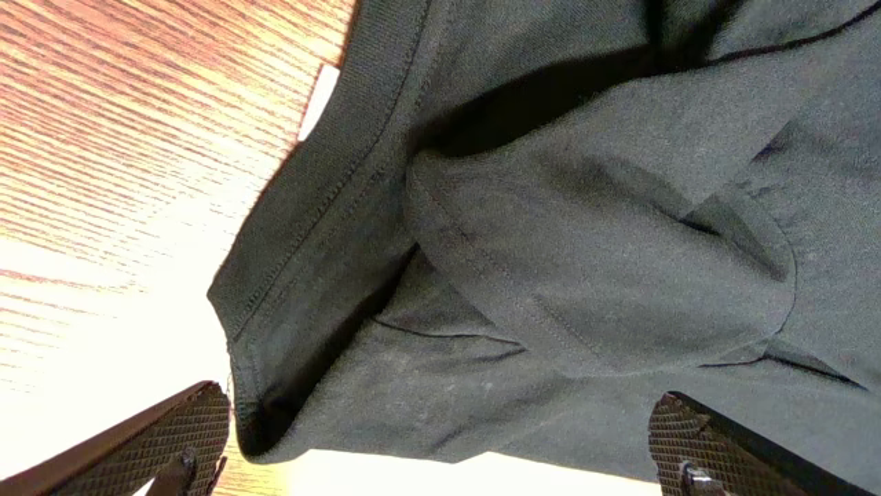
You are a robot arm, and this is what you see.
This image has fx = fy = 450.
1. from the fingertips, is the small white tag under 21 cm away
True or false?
True.
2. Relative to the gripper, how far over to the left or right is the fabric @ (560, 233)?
4.3 cm right.
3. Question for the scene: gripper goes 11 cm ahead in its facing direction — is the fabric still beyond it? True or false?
False.
